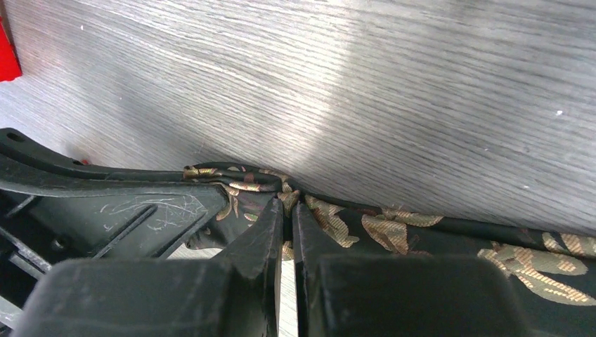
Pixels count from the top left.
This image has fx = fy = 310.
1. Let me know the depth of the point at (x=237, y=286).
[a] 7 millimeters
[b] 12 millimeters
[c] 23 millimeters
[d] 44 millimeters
d
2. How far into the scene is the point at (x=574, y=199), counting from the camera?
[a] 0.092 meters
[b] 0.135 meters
a
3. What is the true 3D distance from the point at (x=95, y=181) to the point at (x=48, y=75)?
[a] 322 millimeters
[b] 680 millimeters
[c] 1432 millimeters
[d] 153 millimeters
d
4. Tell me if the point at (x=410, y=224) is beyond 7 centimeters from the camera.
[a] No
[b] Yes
b
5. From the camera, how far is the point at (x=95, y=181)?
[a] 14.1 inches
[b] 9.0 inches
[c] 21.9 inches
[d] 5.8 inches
d
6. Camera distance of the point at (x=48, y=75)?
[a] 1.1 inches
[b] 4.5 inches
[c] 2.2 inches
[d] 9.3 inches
d
